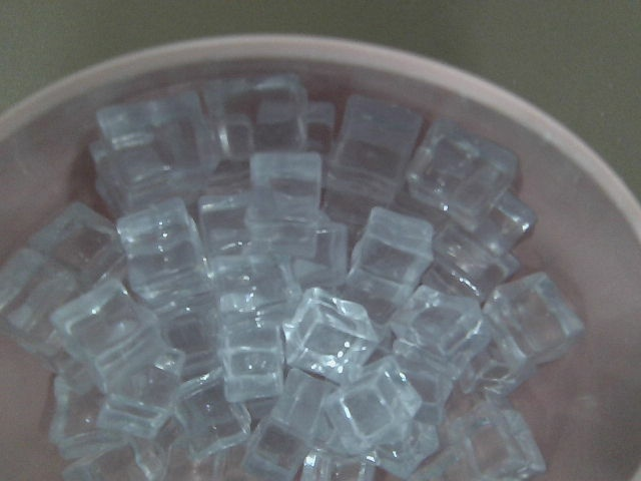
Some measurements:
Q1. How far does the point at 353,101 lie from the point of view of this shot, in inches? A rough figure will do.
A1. About 5 inches

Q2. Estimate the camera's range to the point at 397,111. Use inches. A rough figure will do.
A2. About 5 inches

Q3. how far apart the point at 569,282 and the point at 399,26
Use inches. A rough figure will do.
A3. About 4 inches

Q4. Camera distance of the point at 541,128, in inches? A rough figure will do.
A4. About 3 inches

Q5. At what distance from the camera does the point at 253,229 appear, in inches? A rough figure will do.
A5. About 5 inches

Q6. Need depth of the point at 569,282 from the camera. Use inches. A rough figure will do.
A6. About 5 inches

